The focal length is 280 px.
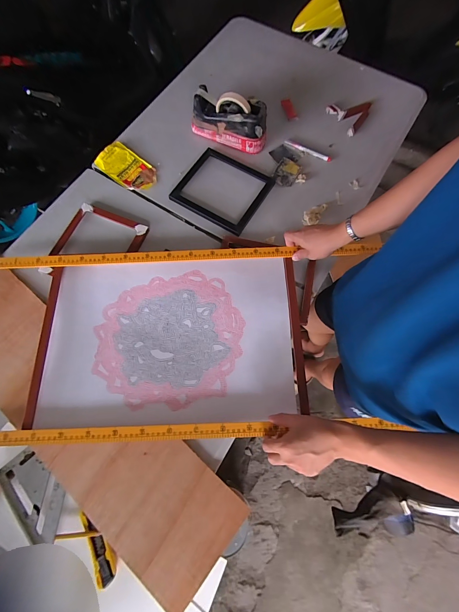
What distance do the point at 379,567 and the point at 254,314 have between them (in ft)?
3.852

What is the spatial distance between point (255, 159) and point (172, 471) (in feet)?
2.534

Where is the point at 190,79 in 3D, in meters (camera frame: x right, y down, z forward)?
(-0.121, -0.700, 0.837)

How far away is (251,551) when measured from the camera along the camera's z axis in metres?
1.116

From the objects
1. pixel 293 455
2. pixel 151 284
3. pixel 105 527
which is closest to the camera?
pixel 293 455

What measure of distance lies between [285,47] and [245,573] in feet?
5.989

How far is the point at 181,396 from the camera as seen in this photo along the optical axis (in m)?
0.581

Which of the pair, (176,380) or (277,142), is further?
(277,142)

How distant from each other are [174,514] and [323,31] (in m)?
2.213

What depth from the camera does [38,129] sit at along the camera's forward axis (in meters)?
1.227

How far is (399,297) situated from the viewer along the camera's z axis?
1.150 ft

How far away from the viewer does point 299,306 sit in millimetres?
637

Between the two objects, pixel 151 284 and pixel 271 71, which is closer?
pixel 151 284

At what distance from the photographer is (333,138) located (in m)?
0.776

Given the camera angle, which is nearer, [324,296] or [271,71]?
[324,296]

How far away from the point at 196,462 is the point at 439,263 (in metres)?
0.508

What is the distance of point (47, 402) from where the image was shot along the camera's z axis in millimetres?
572

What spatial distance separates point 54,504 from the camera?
0.519 metres

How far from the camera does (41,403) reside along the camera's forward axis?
56.9 centimetres

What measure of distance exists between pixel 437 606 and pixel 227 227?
152.2 cm

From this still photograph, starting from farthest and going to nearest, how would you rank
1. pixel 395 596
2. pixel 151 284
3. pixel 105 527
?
pixel 395 596, pixel 151 284, pixel 105 527

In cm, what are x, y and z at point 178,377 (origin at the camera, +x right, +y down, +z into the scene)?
(-10.6, 14.8, 59.3)

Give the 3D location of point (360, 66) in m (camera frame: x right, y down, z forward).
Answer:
(0.411, -0.754, 0.844)
